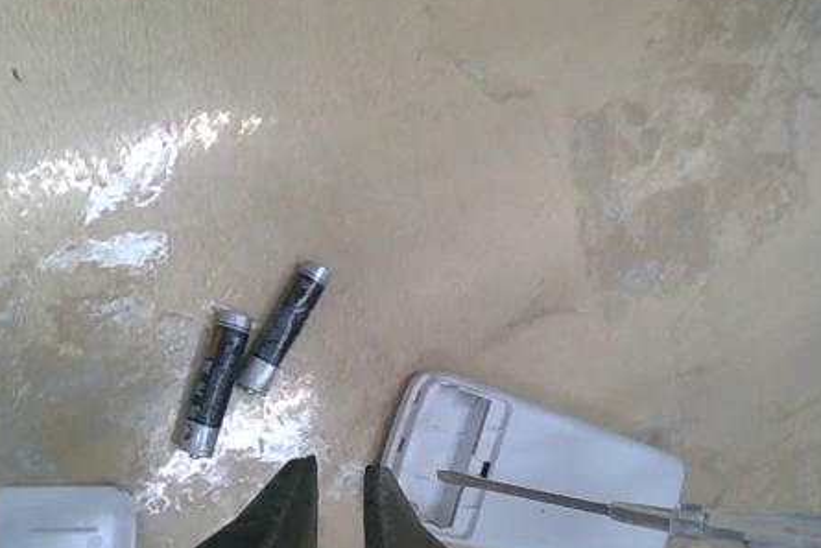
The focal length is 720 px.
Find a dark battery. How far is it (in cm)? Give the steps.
Position in the image: (299, 301)
Opposite edges: (247, 390), (319, 265)
Size in the image = √((319 - 247)² + (390 - 265)²) = 144 px
True size ≈ 4.3 cm
Depth = focal length · true size / size in the image = 720 · 4.3 / 144 = 21.5 cm
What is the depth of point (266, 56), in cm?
20.9
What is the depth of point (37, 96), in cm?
18.2
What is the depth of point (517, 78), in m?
0.25
